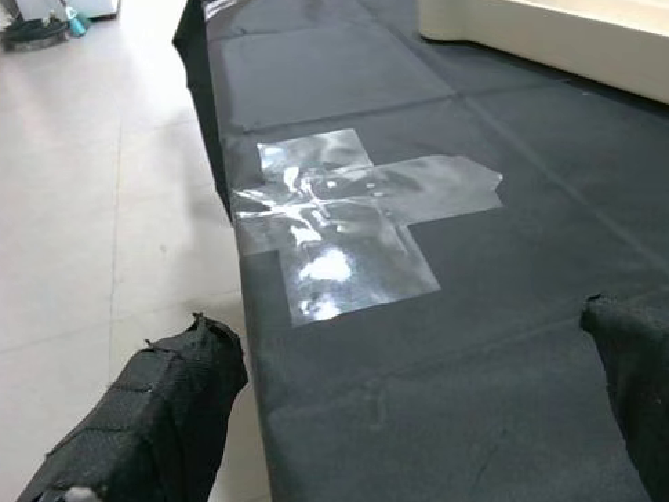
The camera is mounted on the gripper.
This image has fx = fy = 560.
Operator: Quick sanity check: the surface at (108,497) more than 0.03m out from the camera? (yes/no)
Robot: Yes.
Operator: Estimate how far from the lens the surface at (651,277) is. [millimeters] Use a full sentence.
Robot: The surface at (651,277) sits 199mm from the camera.
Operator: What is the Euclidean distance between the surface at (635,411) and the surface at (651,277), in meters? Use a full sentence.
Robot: The straight-line distance between the surface at (635,411) and the surface at (651,277) is 0.139m.
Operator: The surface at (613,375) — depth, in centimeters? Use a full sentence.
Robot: Measured from the camera, the surface at (613,375) is 8.9cm away.
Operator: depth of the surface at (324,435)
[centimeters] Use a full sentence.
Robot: The range from the camera to the surface at (324,435) is 16.3cm.
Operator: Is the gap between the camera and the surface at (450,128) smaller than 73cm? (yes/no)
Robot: Yes.
